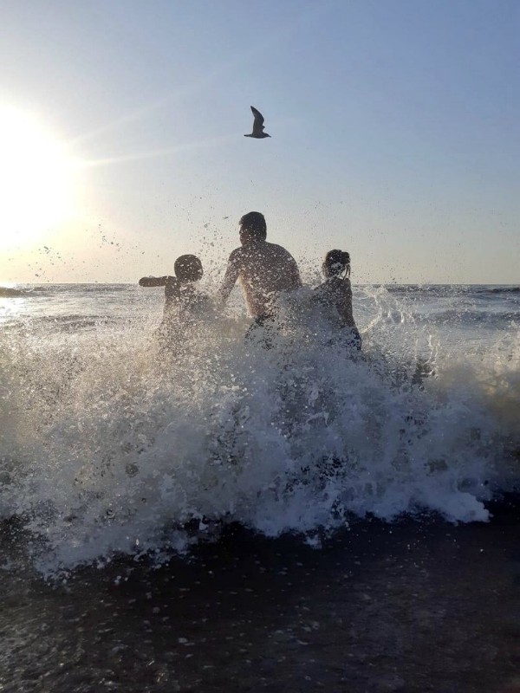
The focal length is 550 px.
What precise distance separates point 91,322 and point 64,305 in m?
12.3

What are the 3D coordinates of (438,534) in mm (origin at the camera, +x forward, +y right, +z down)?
(3758, 1227, 1292)

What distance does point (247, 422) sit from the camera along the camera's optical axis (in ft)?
14.4

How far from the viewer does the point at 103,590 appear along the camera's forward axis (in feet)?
9.96

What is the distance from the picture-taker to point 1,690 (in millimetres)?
2246

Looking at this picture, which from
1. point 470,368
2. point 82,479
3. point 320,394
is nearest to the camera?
point 82,479

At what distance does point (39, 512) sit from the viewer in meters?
3.97

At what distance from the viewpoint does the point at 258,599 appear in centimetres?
297

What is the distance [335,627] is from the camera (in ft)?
8.86

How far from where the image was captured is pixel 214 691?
7.42 feet

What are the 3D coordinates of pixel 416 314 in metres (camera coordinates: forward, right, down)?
(19.41, 5.54, -1.15)

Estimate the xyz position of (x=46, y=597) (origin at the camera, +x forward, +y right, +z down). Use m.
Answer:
(2.97, -1.16, 1.36)

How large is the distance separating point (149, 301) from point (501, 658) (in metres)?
21.1

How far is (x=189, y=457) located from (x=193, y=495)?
27 cm

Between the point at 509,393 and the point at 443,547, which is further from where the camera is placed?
the point at 509,393

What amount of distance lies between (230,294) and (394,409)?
226 cm

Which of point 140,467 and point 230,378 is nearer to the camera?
point 140,467

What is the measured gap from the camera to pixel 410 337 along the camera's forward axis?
8.59 m

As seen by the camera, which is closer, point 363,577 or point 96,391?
point 363,577

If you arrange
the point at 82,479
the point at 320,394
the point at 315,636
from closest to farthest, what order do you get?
the point at 315,636, the point at 82,479, the point at 320,394

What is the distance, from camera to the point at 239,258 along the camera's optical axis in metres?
5.87

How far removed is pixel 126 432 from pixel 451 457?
2770mm

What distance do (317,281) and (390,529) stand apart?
3000 mm
